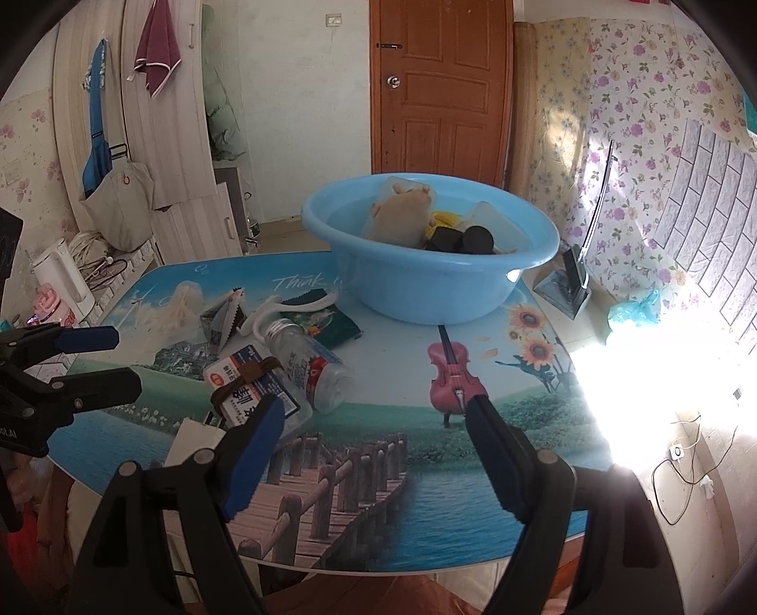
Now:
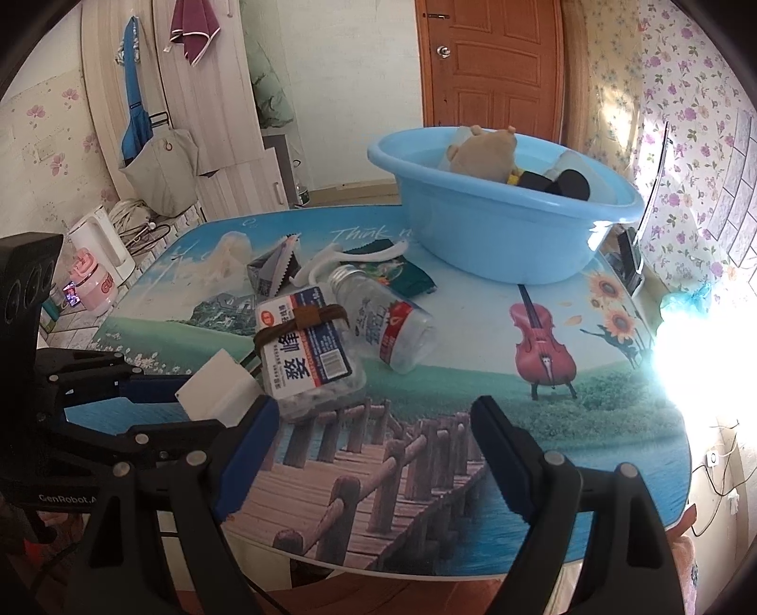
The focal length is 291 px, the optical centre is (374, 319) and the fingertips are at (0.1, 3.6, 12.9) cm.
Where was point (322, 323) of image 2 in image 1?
[264, 374]
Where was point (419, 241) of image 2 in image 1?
[349, 289]
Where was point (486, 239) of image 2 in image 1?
[402, 291]
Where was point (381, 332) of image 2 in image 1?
[305, 380]
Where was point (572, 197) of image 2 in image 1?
[477, 253]
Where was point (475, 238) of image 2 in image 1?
[393, 290]
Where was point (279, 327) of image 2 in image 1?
[230, 385]
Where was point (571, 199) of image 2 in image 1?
[476, 256]
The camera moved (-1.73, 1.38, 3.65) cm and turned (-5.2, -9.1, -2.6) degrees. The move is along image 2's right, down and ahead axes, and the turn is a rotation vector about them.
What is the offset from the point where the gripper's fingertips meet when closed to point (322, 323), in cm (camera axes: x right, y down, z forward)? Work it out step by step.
Same point in image 1: (264, 374)
Lens distortion: too large to triangulate
Depth ≈ 16.2 cm
Right of the camera = (x - centre x) × depth / focal length = (322 - 374) × 16.2 / 291 = -2.9 cm
Down from the camera = (y - centre y) × depth / focal length = (323 - 319) × 16.2 / 291 = 0.2 cm
From the fingertips = (right, down, depth) - fingertips = (-2.9, 0.2, 16.2) - (0.1, 3.6, 12.9) = (-3.0, -3.4, 3.3) cm
Would the fingertips close on that exact spot? no
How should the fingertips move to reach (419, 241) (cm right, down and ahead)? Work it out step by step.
Same point in image 1: (349, 289)
Lens distortion: small
With the camera's turn undone = (349, 289) rotated by (5.2, 9.1, 2.6) degrees = (397, 262)
Shift in x = 397 - 419 = -22 px
Pixels from centre = 397 - 374 = 23 px
Depth = (focal length × move right - pixels from centre × move ahead) / shift = (291 × (-1.73) - 23 × 3.65) / (-22) = (-503.43 - 83.95) / (-22) = -587.38 / (-22) = 26.7 cm
Right of the camera ≈ 4.2 cm
Down from the camera ≈ -7.4 cm
From the fingertips = (right, down, depth) - fingertips = (4.2, -7.4, 26.7) - (0.1, 3.6, 12.9) = (4.1, -11.0, 13.8) cm
Would the fingertips close on that exact spot? no
